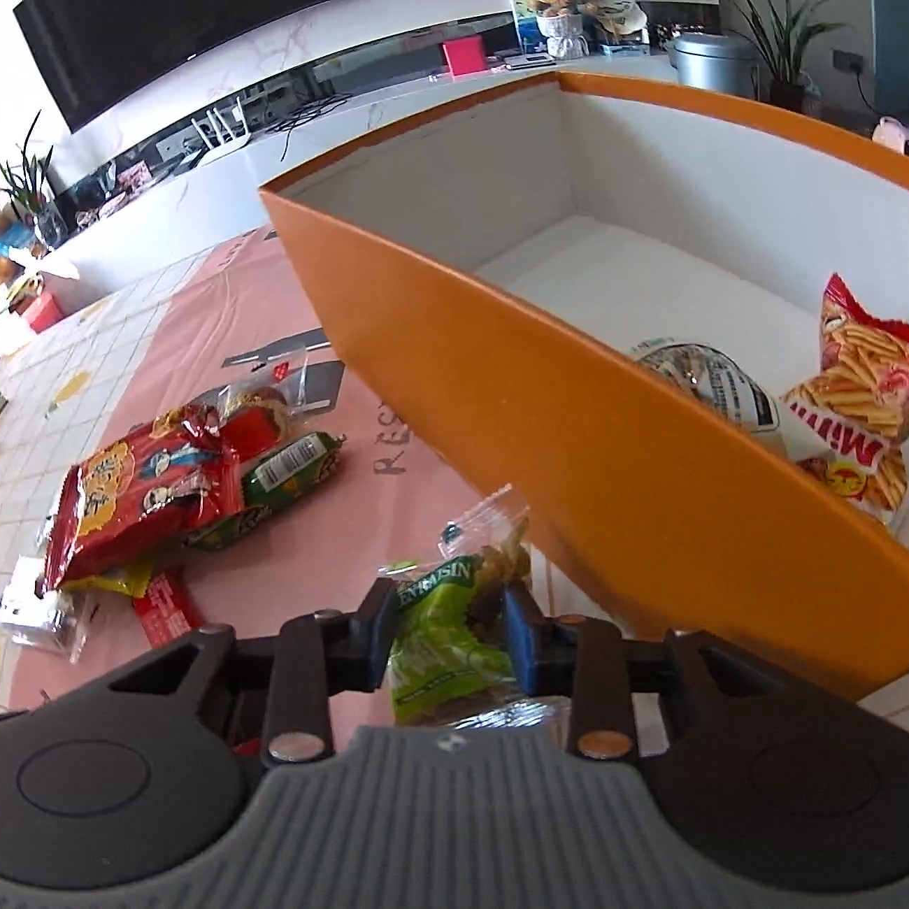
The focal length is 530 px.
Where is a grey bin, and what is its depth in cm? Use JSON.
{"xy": [706, 61], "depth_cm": 96.4}
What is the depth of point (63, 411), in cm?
38.4
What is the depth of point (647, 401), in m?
0.086
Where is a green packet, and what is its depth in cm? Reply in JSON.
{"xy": [306, 462], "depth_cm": 23.2}
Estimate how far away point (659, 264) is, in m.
0.293
